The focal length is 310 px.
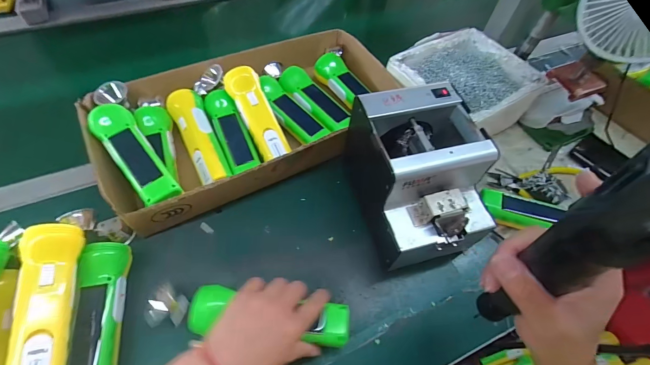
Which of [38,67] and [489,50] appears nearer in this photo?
[489,50]

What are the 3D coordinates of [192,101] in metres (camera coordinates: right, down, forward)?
(-0.194, -0.119, 0.458)

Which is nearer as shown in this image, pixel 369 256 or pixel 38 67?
pixel 369 256

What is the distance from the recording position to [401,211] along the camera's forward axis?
1.189ft

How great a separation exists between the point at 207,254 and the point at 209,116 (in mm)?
205

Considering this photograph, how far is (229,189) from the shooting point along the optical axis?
0.401 m

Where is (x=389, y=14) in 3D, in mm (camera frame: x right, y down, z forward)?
(178, -467, 867)

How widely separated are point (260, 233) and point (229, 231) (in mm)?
42

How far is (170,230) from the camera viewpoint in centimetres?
41.5

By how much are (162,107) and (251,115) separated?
0.139 meters

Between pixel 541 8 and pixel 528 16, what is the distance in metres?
0.024

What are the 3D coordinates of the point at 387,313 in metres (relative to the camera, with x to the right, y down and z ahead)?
(0.075, 0.158, 0.376)

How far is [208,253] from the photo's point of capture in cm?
41.2

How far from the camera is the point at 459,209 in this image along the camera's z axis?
343mm

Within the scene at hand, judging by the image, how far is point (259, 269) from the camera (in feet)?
1.336

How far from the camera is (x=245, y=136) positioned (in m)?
0.458

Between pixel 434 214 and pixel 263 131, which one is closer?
pixel 434 214

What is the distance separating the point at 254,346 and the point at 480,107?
42.6cm

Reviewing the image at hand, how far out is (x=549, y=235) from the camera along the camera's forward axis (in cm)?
20.2

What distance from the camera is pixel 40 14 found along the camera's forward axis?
63.5 cm

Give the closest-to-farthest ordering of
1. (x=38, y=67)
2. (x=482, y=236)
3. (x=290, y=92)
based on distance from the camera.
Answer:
(x=482, y=236)
(x=290, y=92)
(x=38, y=67)

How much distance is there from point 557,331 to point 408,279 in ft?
0.666

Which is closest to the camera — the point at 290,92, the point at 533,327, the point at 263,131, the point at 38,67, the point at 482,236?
the point at 533,327
